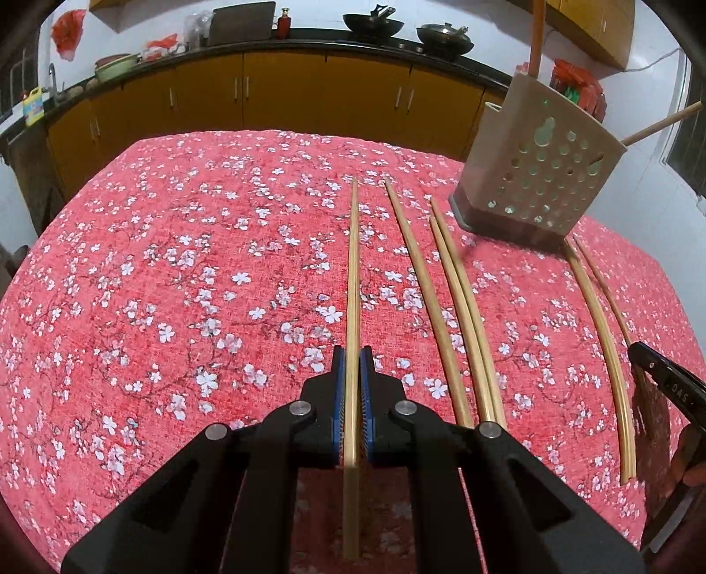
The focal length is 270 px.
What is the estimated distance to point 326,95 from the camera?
1005mm

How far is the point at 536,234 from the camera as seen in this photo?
212 mm

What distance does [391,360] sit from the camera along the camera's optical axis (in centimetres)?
13.2

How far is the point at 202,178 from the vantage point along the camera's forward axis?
8.36 inches

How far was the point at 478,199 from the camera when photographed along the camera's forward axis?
0.196m

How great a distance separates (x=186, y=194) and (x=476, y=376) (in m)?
0.253

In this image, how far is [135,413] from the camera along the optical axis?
8.9 centimetres

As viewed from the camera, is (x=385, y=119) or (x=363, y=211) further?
(x=385, y=119)

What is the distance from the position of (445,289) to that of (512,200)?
0.105 meters

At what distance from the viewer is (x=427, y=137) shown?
117.0 centimetres

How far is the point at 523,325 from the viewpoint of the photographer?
0.159 metres

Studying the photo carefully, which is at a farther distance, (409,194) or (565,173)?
(409,194)

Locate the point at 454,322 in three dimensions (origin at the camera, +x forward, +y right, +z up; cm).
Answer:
(15.3, 6.1, -2.1)

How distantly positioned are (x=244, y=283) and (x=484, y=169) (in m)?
0.189

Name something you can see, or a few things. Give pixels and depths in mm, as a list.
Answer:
- utensil holder (542,176): 165 mm
- red woven tablecloth (185,282): 141 mm

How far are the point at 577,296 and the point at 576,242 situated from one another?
4.85 inches

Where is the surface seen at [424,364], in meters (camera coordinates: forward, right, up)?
(0.133, 0.037, -0.040)

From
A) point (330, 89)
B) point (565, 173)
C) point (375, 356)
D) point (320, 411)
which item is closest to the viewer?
point (320, 411)
